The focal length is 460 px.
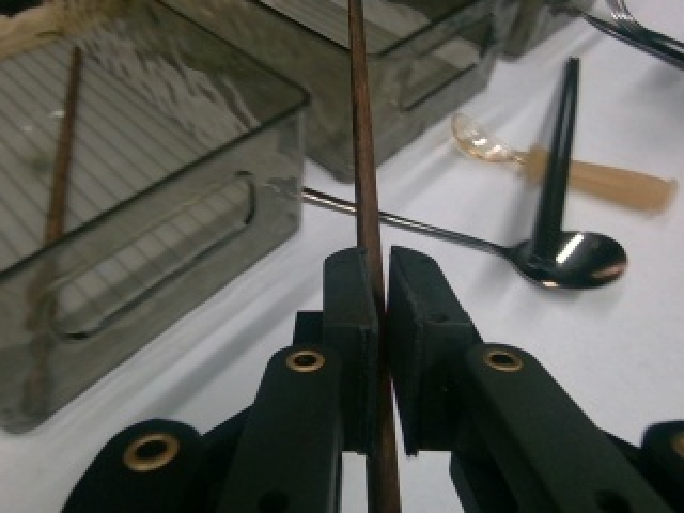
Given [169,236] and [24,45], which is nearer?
[169,236]

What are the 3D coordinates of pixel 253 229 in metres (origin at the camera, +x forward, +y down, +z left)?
(0.200, -0.012, 0.039)

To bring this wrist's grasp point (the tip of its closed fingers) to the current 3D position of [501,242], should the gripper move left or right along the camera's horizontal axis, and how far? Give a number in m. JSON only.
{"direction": "right", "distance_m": 0.075}

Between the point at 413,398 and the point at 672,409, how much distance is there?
0.179 meters

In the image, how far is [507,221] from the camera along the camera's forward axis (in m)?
0.252

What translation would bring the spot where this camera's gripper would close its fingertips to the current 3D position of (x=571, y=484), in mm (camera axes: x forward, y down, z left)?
(-64, 18, -16)

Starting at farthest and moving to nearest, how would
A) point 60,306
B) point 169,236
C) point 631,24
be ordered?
point 631,24
point 169,236
point 60,306

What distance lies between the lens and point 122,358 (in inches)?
7.22

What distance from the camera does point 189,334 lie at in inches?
7.74

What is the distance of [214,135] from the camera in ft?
0.818

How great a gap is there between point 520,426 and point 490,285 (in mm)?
176

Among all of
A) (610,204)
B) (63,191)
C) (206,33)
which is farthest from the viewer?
(610,204)

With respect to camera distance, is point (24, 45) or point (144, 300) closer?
point (144, 300)

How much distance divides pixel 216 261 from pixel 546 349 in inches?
5.89

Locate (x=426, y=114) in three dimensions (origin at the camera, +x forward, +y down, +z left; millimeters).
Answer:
(273, -84, -50)

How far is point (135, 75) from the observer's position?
276mm

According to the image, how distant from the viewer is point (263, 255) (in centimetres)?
22.2

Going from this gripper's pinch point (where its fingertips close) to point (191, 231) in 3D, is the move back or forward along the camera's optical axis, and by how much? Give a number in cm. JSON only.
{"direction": "forward", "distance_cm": 5.6}

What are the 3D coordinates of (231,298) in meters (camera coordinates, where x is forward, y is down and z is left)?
(0.209, 0.019, 0.050)

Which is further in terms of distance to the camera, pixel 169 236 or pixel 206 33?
pixel 206 33

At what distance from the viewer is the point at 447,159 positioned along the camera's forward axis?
27.7 centimetres

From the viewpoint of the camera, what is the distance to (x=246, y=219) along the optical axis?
192 mm

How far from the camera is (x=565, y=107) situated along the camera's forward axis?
11.82 inches

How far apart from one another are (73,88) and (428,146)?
223 mm

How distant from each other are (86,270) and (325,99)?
13.7cm

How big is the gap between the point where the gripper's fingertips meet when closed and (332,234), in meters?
0.126

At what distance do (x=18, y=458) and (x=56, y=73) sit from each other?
0.240 meters
